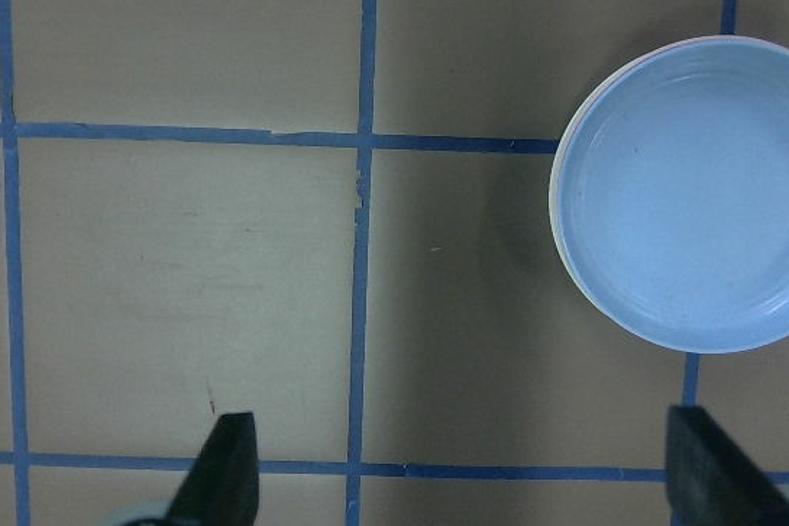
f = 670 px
In image terms, is the blue plate at [708, 184] left of the end effector? Reply YES or NO.
Answer: NO
The blue plate at [708, 184]: how far in front of the fingers, along the direction the hand points (cm)?
Answer: 30.4 centimeters
